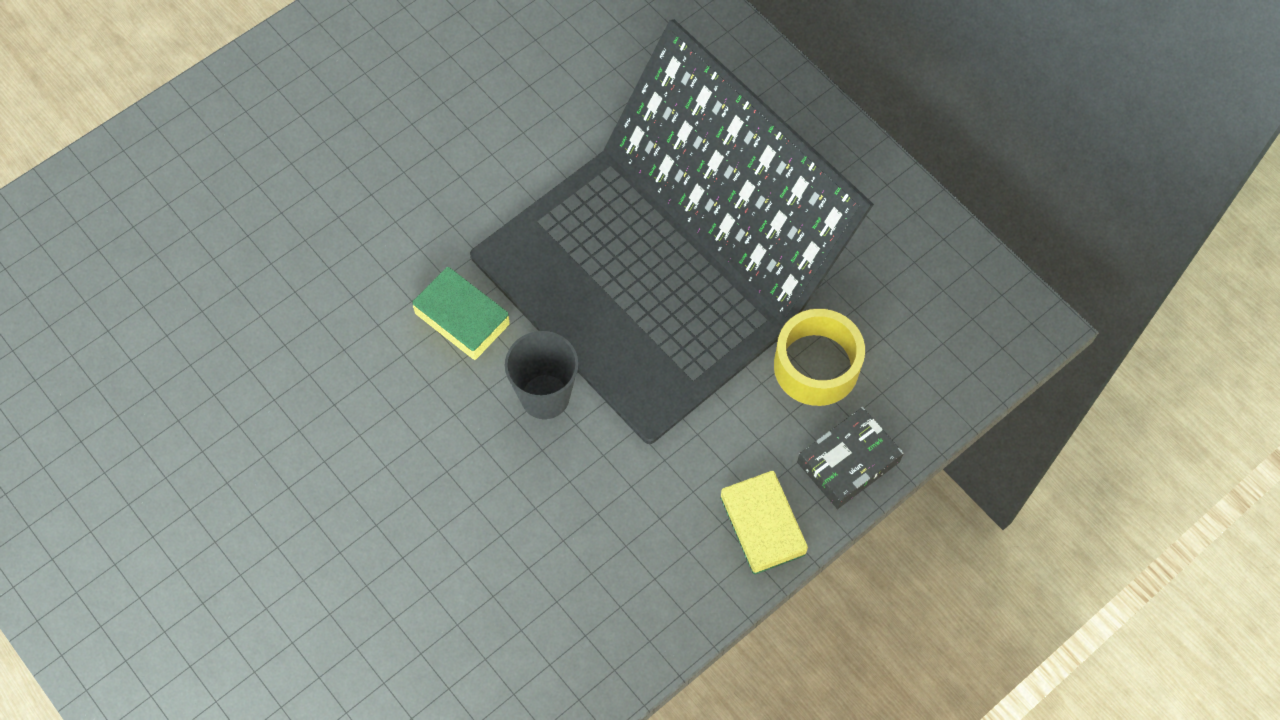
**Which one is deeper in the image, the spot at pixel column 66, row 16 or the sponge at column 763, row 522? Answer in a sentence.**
It would be the spot at pixel column 66, row 16.

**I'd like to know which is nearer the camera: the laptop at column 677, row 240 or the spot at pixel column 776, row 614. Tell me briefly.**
Looks like the laptop at column 677, row 240.

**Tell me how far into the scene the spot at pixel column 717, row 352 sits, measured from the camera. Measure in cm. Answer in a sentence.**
I'd estimate 176 cm.

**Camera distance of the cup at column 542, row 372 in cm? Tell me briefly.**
Roughly 175 cm.

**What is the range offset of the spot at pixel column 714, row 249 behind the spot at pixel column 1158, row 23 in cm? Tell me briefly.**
About 24 cm.

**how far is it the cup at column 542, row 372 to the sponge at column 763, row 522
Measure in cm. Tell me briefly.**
Just about 29 cm.

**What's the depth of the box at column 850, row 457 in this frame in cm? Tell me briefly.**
About 169 cm.

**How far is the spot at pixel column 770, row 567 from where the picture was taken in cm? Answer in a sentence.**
It's about 167 cm away.

